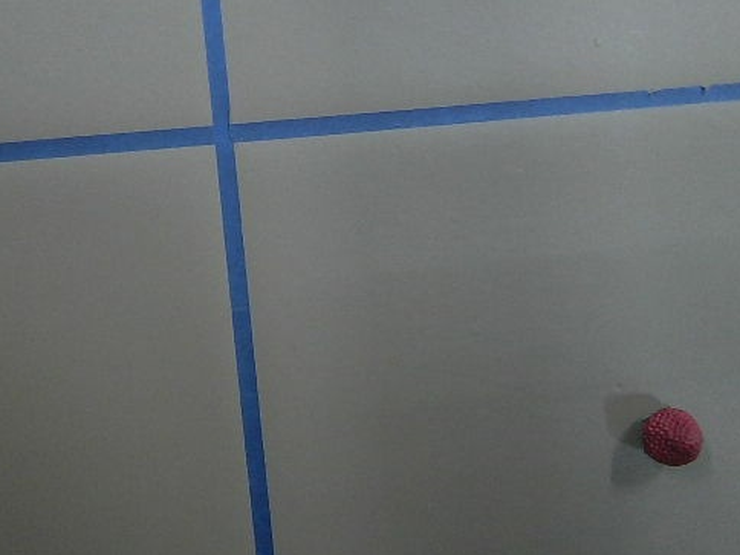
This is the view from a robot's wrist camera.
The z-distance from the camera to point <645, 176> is 0.397 m.
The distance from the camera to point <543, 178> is 0.389 m.
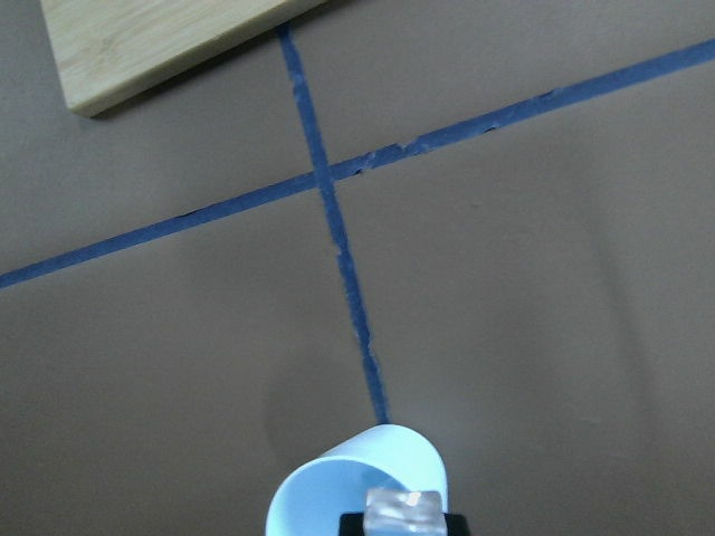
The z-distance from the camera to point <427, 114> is 0.279 m.
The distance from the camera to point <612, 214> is 0.251 m.
